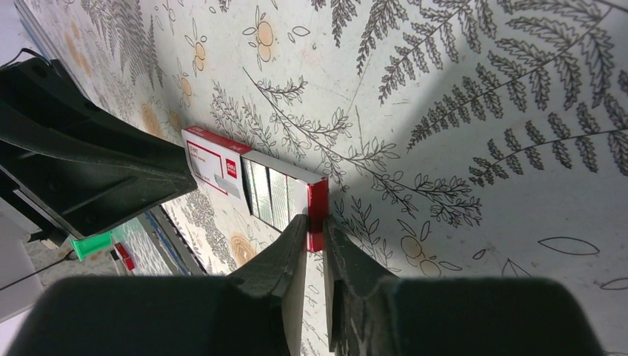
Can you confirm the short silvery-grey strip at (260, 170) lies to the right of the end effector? no
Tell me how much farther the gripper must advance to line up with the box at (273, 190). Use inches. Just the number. 0.7
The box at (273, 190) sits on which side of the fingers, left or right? left
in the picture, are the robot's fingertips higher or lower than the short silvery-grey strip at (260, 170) lower
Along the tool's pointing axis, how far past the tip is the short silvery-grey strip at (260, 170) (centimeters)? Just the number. 2.6
